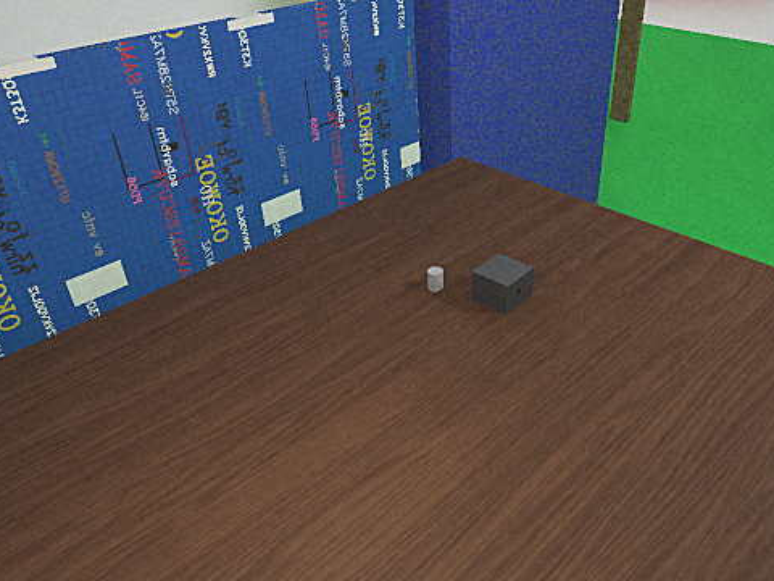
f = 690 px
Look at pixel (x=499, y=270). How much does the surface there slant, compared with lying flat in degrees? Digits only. 0
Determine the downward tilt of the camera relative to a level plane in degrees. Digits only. 33
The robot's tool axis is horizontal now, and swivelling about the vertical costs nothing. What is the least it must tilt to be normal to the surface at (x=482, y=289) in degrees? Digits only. 0
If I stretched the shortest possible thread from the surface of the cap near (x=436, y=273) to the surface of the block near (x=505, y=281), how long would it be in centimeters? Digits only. 4.9
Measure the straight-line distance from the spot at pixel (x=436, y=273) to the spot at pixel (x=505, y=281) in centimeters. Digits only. 10.8
